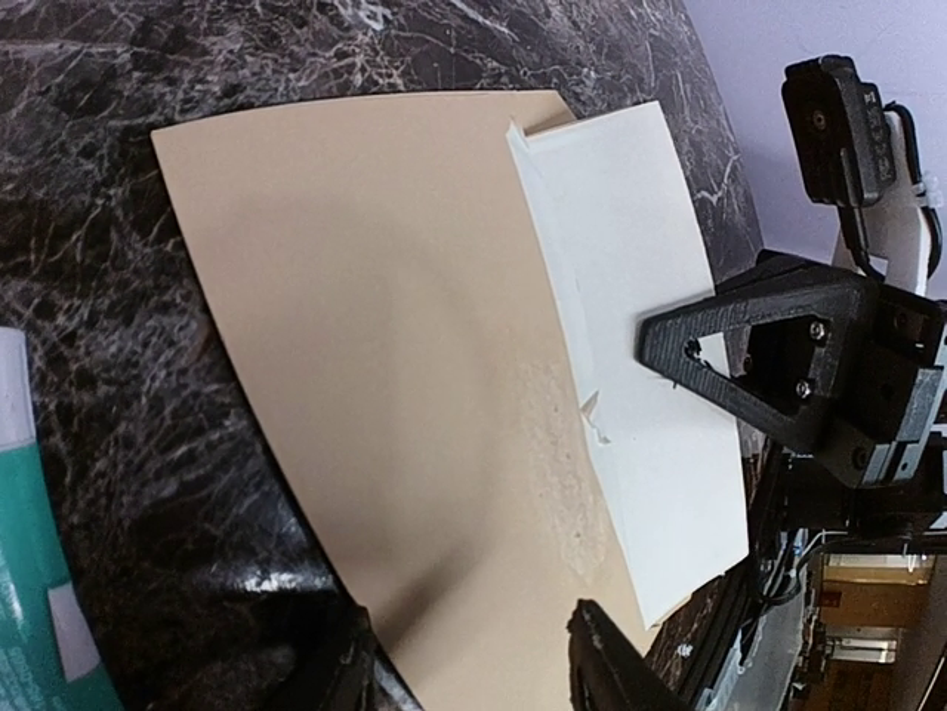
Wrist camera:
**Question:** Give the straight-line distance between the teal glue stick at 64,652 and the tool tip. A rough figure will do.
**Answer:** roughly 74 mm

